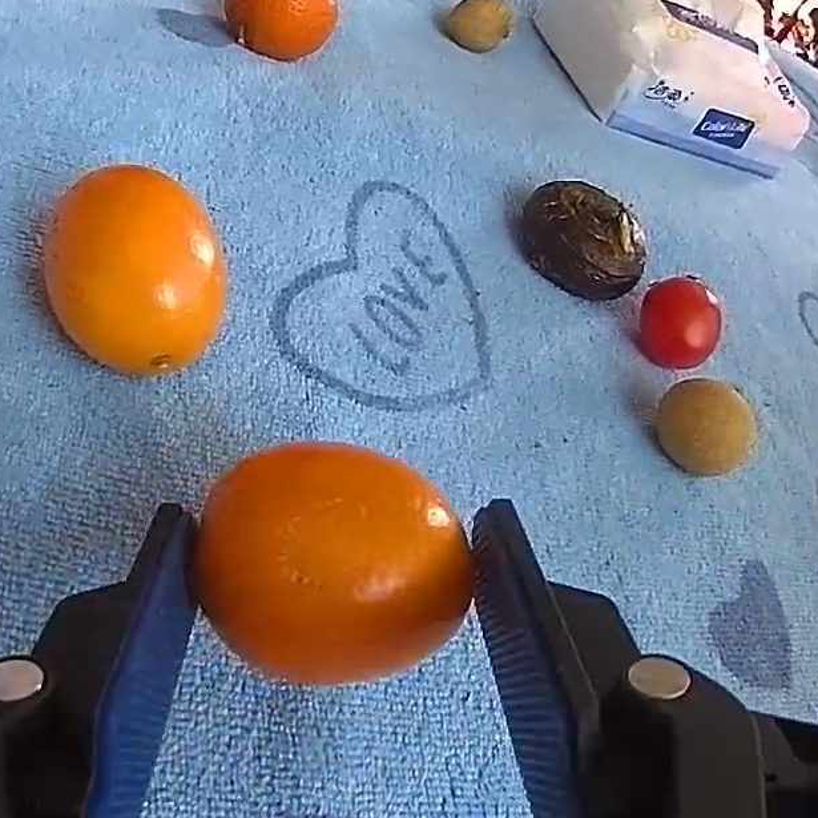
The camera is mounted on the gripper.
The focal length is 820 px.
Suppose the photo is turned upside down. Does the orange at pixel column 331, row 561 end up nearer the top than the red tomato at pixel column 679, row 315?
yes
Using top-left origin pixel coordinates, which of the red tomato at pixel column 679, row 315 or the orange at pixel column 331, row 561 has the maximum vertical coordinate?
the orange
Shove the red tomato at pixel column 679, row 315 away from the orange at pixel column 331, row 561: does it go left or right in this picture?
right
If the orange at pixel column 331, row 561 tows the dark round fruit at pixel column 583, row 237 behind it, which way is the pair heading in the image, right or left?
left
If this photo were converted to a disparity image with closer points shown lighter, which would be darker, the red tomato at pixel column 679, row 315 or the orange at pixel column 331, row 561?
the red tomato
